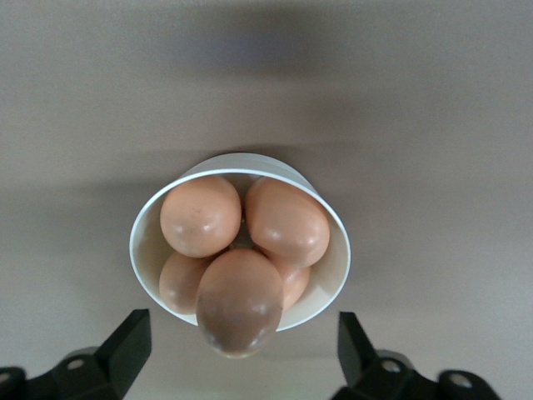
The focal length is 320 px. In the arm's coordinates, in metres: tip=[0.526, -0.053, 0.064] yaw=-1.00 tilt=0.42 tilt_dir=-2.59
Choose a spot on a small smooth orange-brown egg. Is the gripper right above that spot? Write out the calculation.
Small smooth orange-brown egg: pixel (201, 210)
Where the gripper would land: (247, 318)
Offset right in the picture ≈ -0.021 m
Offset up in the picture ≈ 0.053 m
Picture right, in the arm's axes = (cos(yaw), sin(yaw)) = (cos(-1.00), sin(-1.00)) = (0.540, -0.841)
Picture up, in the arm's axes = (-sin(yaw), cos(yaw)) = (0.841, 0.540)
Move = offset right × picture right + offset up × picture up = -0.021 × (0.540, -0.841) + 0.053 × (0.841, 0.540) = (0.033, 0.046) m
Target = tip + move = (0.526, -0.053) + (0.033, 0.046) = (0.559, -0.007) m
Distance to move = √(0.033² + 0.046²) = 0.057 m
Lined up (within 0.02 m)? 0.057 ≥ 0.02, so no
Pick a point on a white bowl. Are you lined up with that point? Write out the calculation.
White bowl: pixel (241, 168)
Where the gripper would land: (247, 318)
Offset right in the picture ≈ 0.000 m
Offset up in the picture ≈ 0.072 m
Picture right, in the arm's axes = (cos(yaw), sin(yaw)) = (cos(-1.00), sin(-1.00)) = (0.540, -0.841)
Picture up, in the arm's axes = (-sin(yaw), cos(yaw)) = (0.841, 0.540)
Move = offset right × picture right + offset up × picture up = 0.000 × (0.540, -0.841) + 0.072 × (0.841, 0.540) = (0.061, 0.039) m
Target = tip + move = (0.526, -0.053) + (0.061, 0.039) = (0.587, -0.014) m
Distance to move = √(0.061² + 0.039²) = 0.072 m
Lined up (within 0.02 m)? 0.072 ≥ 0.02, so no
